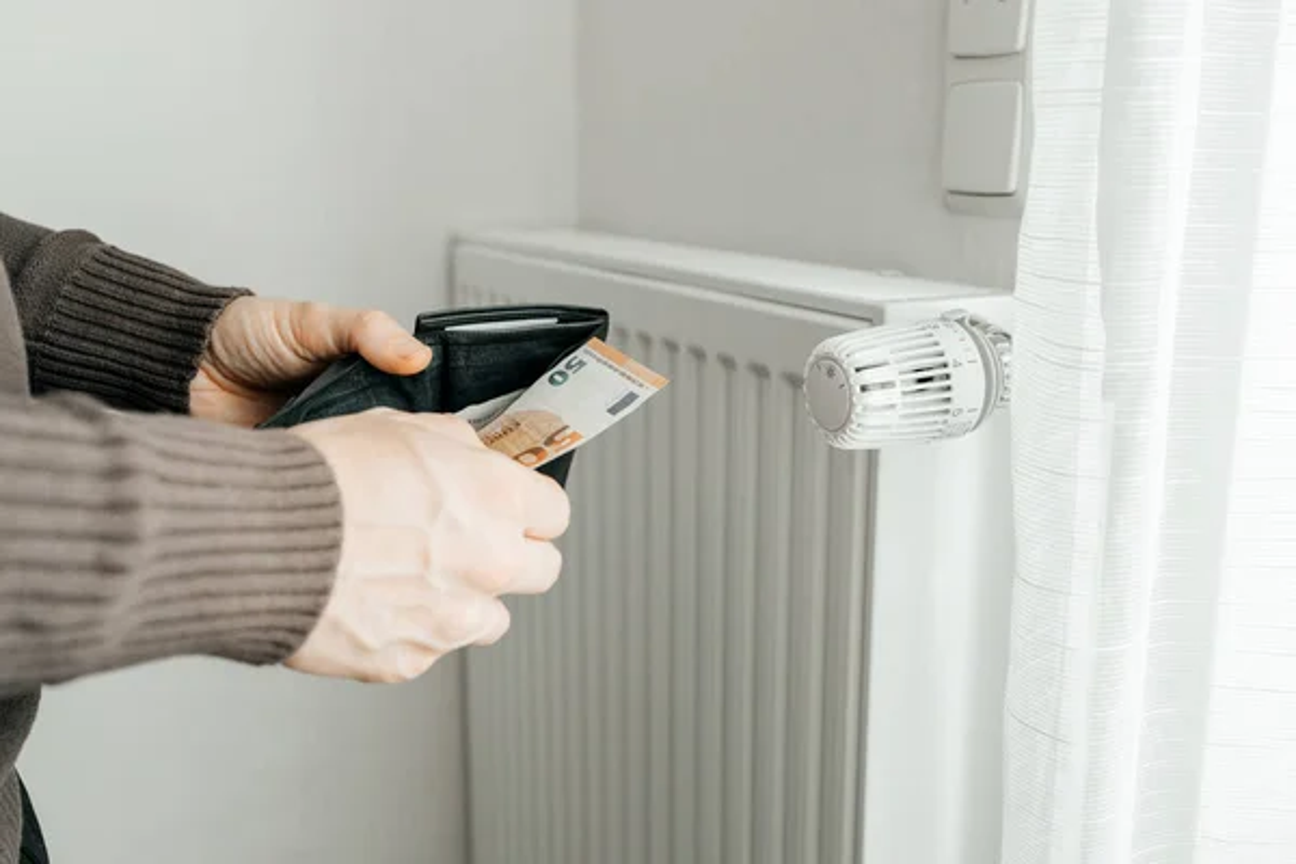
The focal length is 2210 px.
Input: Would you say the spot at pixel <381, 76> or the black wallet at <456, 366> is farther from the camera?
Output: That's the spot at pixel <381, 76>.
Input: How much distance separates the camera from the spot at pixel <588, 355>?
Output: The spot at pixel <588, 355> sits about 89.5 centimeters away.
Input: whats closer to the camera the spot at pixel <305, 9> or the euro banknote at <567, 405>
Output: The euro banknote at <567, 405> is closest.
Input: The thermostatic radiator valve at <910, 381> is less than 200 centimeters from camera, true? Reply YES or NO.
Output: YES
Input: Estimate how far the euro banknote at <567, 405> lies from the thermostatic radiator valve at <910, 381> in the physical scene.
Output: 13.6 centimeters or so.
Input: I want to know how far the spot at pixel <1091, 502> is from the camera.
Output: I'd estimate 80.2 centimeters.
